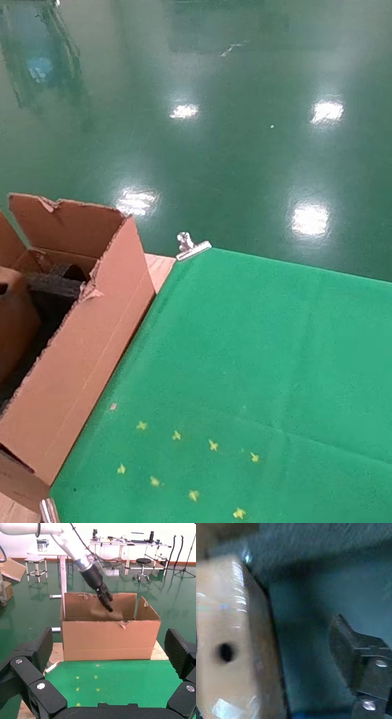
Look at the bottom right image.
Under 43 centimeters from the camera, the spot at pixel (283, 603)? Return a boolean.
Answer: true
